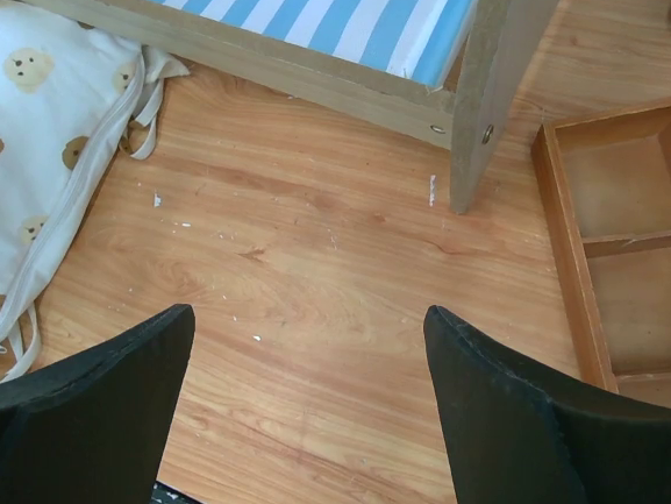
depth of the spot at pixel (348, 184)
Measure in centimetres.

Its depth is about 38.5 centimetres.

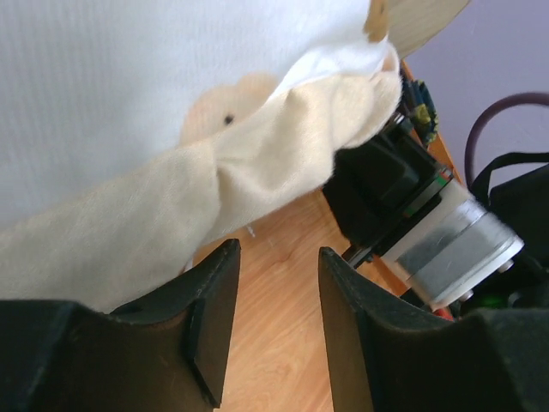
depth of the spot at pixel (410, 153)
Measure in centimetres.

Its depth is about 19.2 centimetres.

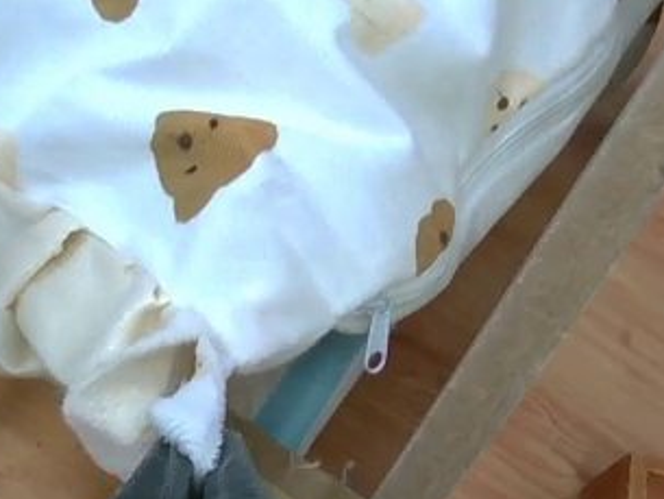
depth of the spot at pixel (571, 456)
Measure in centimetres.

Its depth is about 39.2 centimetres.

